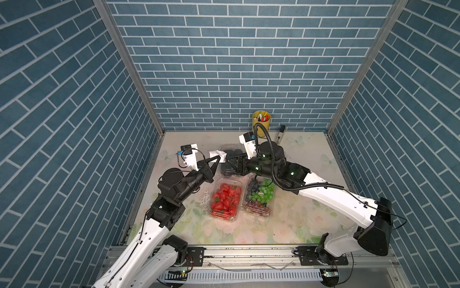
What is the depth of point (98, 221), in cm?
70.2
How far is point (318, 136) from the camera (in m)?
1.24
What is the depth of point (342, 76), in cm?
97.2
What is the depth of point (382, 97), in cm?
81.6
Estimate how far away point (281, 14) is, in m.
0.75
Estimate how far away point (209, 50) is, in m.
0.86
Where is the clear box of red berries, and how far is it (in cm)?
(226, 195), 87.1 cm
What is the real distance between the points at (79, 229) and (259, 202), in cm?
70.4
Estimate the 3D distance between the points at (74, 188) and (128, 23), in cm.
70.6
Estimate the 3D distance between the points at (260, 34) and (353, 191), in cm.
96.9
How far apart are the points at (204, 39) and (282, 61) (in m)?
0.40
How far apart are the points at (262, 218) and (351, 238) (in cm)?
41.3
